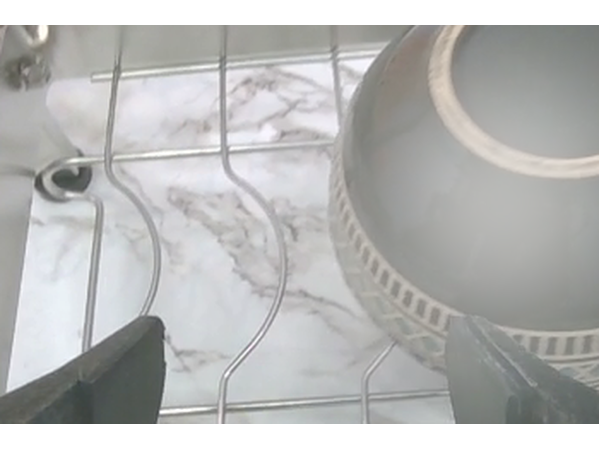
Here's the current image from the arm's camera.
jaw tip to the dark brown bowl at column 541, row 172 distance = 6.0 cm
